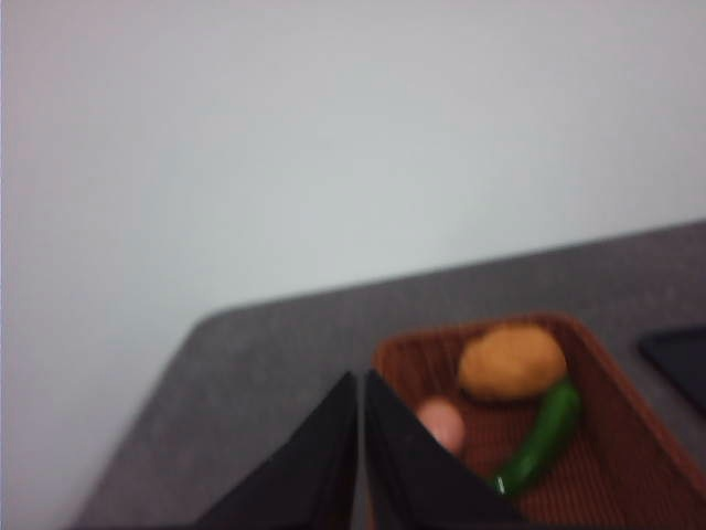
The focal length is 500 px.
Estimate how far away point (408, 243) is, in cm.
76.0
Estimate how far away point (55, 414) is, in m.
0.824
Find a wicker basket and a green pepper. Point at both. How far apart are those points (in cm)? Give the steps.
Wicker basket: pixel (623, 474), depth: about 34.5 cm
Green pepper: pixel (547, 438), depth: about 37.1 cm
Gap in the image plane: about 4.5 cm
Depth gap = 37.1 - 34.5 = 2.6 cm
Total distance = sqrt(gap in the image plane^2 + depth gap^2) = sqrt(4.5^2 + 2.6^2) = 5.2 cm
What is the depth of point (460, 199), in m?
0.739
